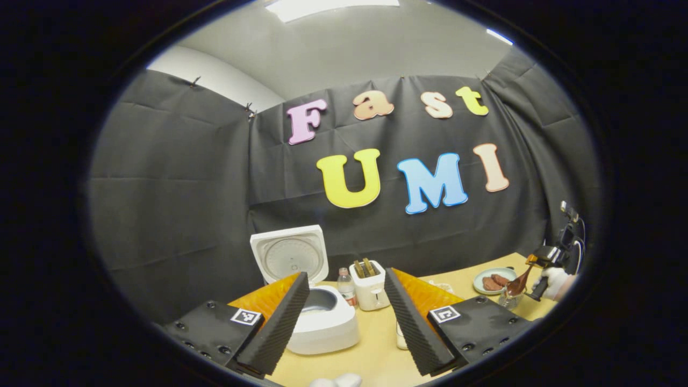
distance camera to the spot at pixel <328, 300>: 0.588 m
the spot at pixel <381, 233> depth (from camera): 0.913 m
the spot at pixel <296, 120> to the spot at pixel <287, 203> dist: 0.666 m
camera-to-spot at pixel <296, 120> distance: 1.075 m
